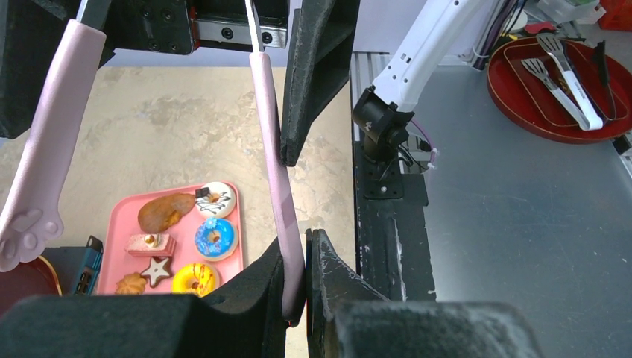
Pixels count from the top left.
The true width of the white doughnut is 6.5 cm.
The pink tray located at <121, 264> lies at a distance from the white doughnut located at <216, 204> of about 17.4 cm.
